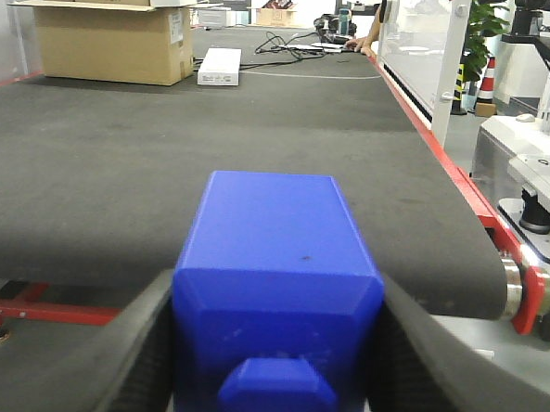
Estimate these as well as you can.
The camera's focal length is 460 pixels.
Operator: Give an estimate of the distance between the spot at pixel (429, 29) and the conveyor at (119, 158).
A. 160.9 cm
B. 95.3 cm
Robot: B
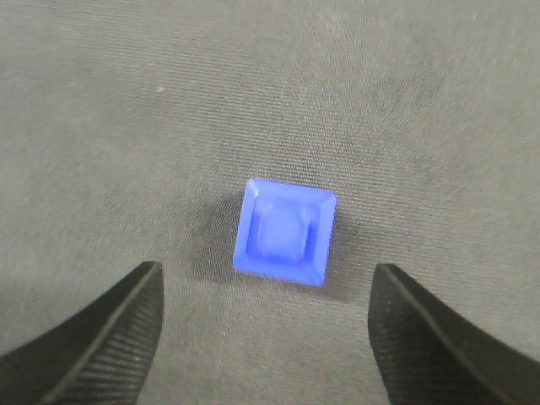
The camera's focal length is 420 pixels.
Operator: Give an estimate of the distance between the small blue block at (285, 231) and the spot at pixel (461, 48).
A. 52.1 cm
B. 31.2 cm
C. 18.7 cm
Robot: C
